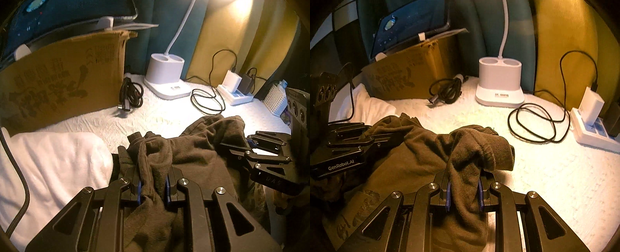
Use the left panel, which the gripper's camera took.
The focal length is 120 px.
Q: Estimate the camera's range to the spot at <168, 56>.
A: 24.5 cm
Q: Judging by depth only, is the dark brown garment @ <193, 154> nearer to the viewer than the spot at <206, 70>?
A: yes
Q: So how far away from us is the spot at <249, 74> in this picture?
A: 27.2 cm
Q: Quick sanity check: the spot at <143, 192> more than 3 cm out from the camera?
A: yes
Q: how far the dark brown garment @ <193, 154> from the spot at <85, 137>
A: 12.6 cm
